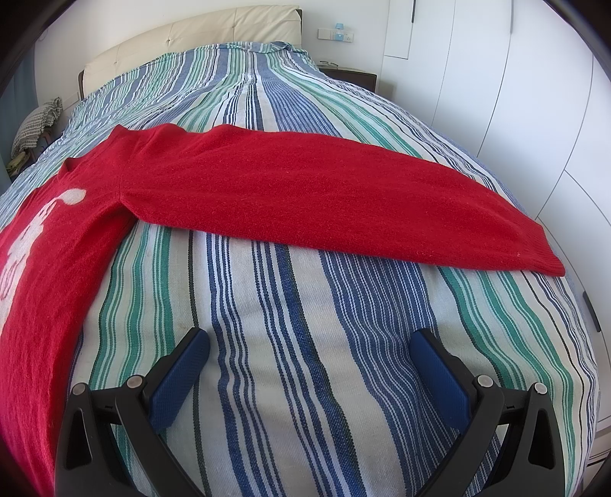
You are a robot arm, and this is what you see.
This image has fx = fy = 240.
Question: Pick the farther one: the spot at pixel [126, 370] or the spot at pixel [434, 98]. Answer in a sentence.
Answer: Comparing the spot at pixel [434, 98] and the spot at pixel [126, 370], the more distant object is the spot at pixel [434, 98].

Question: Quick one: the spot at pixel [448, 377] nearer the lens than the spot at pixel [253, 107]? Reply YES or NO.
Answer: YES

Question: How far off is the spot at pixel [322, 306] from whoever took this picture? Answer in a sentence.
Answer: From the viewpoint of this photo, the spot at pixel [322, 306] is 9.9 cm away.

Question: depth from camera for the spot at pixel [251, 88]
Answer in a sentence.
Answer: The z-distance from the camera to the spot at pixel [251, 88] is 38.6 cm.

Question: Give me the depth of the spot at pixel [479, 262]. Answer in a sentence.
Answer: The distance between the lens and the spot at pixel [479, 262] is 11.2 cm.

